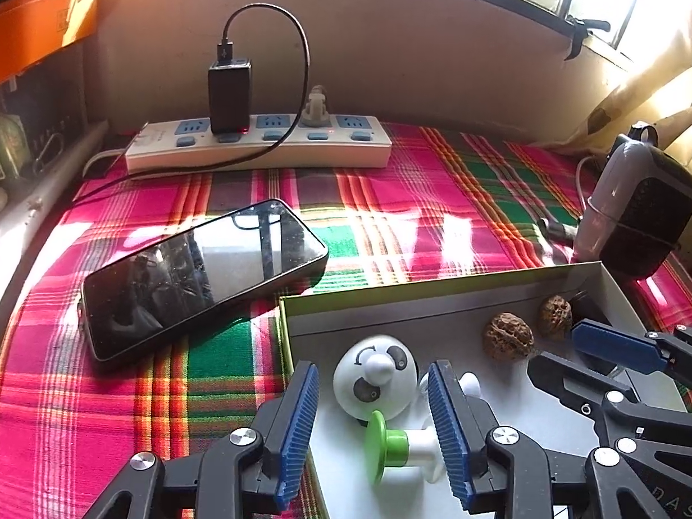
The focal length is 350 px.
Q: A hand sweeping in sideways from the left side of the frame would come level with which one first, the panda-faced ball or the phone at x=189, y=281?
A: the phone
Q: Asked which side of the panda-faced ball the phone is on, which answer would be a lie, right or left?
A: right
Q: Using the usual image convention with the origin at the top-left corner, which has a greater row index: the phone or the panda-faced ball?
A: the panda-faced ball
